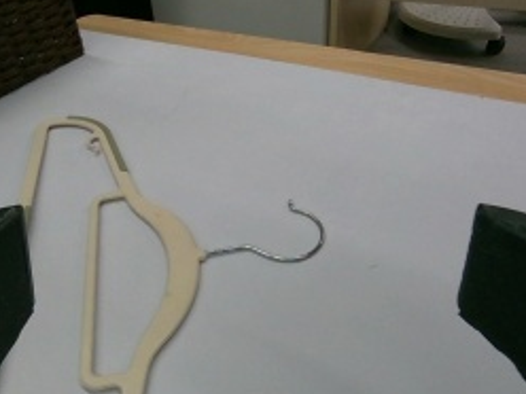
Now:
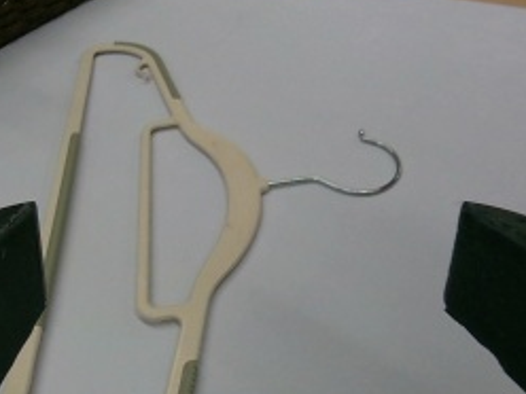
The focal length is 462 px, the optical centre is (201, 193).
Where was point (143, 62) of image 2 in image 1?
[94, 136]
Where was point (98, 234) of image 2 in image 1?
[46, 305]
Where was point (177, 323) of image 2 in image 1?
[118, 390]
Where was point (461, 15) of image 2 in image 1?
[378, 93]
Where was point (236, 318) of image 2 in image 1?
[173, 384]
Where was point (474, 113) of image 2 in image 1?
[387, 183]
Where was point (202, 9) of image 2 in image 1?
[151, 85]
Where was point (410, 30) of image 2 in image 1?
[334, 107]
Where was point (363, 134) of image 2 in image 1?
[292, 204]
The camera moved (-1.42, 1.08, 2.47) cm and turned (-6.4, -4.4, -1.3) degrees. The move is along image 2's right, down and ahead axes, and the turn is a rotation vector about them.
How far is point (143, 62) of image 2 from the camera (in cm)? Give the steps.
Same point in image 1: (94, 136)
Lens distortion: small
Without the rotation = (94, 136) rotated by (6.4, 4.4, 1.3) degrees = (131, 82)
Disparity in y = 82 - 62 = 20 px
Pixels from centre = 82 - 193 = -111 px
Depth = (focal length * move down - pixels from centre * move ahead) / disparity = (462 * 1.08 - (-111) * 2.47) / 20 = (498.96 - (-274.17)) / 20 = 773.13 / 20 = 38.7 cm
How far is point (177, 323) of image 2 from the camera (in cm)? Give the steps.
Same point in image 1: (118, 390)
Lens distortion: small
Without the rotation = (118, 390) rotated by (6.4, 4.4, 1.3) degrees = (153, 328)
Disparity in x = 153 - 177 = -24 px
Pixels from centre = 153 - 201 = -48 px
Depth = (focal length * move right - pixels from centre * move ahead) / disparity = (462 * (-1.42) - (-48) * 2.47) / (-24) = (-656.04 - (-118.56)) / (-24) = -537.48 / (-24) = 22.4 cm
